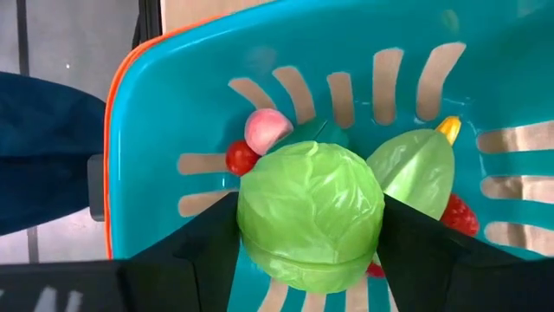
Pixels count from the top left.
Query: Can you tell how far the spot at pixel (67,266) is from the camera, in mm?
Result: It's 36 mm away.
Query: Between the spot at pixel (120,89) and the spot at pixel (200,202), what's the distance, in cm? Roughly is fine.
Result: I'd say 9 cm.
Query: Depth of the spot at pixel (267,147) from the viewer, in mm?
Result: 184 mm from the camera.
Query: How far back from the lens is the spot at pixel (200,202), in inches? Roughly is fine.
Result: I'd say 8 in.
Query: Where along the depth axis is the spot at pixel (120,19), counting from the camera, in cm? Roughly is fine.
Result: Its depth is about 129 cm.
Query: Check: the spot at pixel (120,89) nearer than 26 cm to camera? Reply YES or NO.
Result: YES.
